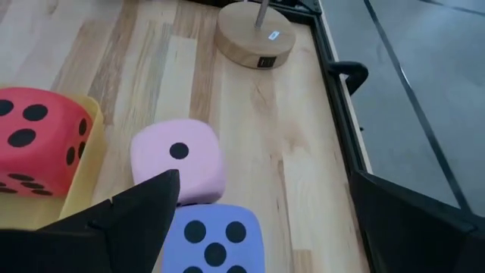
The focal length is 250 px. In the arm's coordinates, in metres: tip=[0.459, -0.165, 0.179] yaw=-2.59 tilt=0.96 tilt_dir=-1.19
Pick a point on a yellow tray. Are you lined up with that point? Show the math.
Yellow tray: at (27, 212)
Going straight down, the gripper lands at: (224, 231)
Gap right in the image ~ -0.182 m
Gap up in the image ~ 0.023 m
Image right, in the arm's axes = (cos(yaw), sin(yaw)) = (cos(-2.59), sin(-2.59)) = (-0.852, -0.524)
Image up, in the arm's axes = (-sin(yaw), cos(yaw)) = (0.524, -0.852)
Move = gap right * image right + gap up * image up = -0.182 * (-0.852, -0.524) + 0.023 * (0.524, -0.852) = (0.167, 0.076) m
Target = tip + move = (0.459, -0.165) + (0.167, 0.076) = (0.626, -0.089) m
Distance to move = sqrt(0.167**2 + 0.076**2) = 0.183 m
Lined up (within 0.02 m)? 0.183 >= 0.02, so no
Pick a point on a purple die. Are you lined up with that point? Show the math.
Purple die: at (213, 245)
Going straight down, the gripper lands at: (224, 231)
Gap right in the image ~ -0.008 m
Gap up in the image ~ -0.011 m
Image right, in the arm's axes = (cos(yaw), sin(yaw)) = (cos(-2.59), sin(-2.59)) = (-0.852, -0.524)
Image up, in the arm's axes = (-sin(yaw), cos(yaw)) = (0.524, -0.852)
Move = gap right * image right + gap up * image up = -0.008 * (-0.852, -0.524) + (-0.011) * (0.524, -0.852) = (0.001, 0.014) m
Target = tip + move = (0.459, -0.165) + (0.001, 0.014) = (0.460, -0.151) m
Distance to move = sqrt(0.001**2 + 0.014**2) = 0.014 m
Lined up (within 0.02 m)? 0.014 < 0.02, so yes
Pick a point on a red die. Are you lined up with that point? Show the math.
Red die: at (46, 122)
Going straight down, the gripper lands at: (224, 231)
Gap right in the image ~ -0.157 m
Gap up in the image ~ 0.077 m
Image right, in the arm's axes = (cos(yaw), sin(yaw)) = (cos(-2.59), sin(-2.59)) = (-0.852, -0.524)
Image up, in the arm's axes = (-sin(yaw), cos(yaw)) = (0.524, -0.852)
Move = gap right * image right + gap up * image up = -0.157 * (-0.852, -0.524) + 0.077 * (0.524, -0.852) = (0.174, 0.017) m
Target = tip + move = (0.459, -0.165) + (0.174, 0.017) = (0.633, -0.148) m
Distance to move = sqrt(0.174**2 + 0.017**2) = 0.175 m
Lined up (within 0.02 m)? 0.175 >= 0.02, so no
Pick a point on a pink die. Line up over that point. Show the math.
Pink die: at (176, 144)
Going straight down, the gripper lands at: (224, 231)
Gap right in the image ~ -0.049 m
Gap up in the image ~ 0.073 m
Image right, in the arm's axes = (cos(yaw), sin(yaw)) = (cos(-2.59), sin(-2.59)) = (-0.852, -0.524)
Image up, in the arm's axes = (-sin(yaw), cos(yaw)) = (0.524, -0.852)
Move = gap right * image right + gap up * image up = -0.049 * (-0.852, -0.524) + 0.073 * (0.524, -0.852) = (0.080, -0.037) m
Target = tip + move = (0.459, -0.165) + (0.080, -0.037) = (0.539, -0.202) m
Distance to move = sqrt(0.080**2 + (-0.037)**2) = 0.088 m
Lined up already (within 0.02 m)? 0.088 >= 0.02, so no
